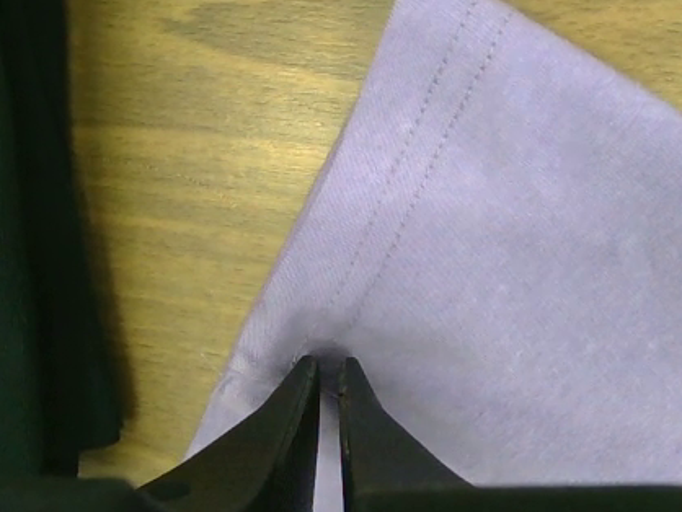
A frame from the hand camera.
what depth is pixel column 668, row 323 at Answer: approximately 12.8 centimetres
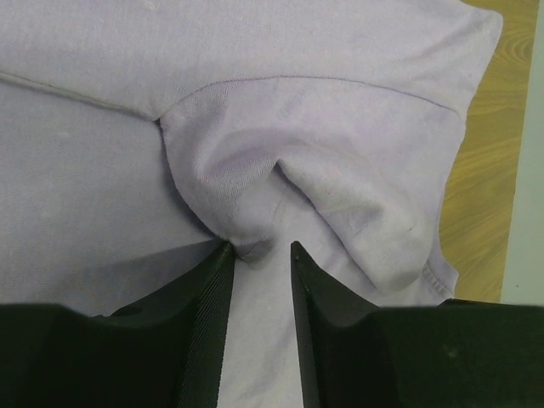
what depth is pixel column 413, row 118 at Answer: approximately 21.7 centimetres
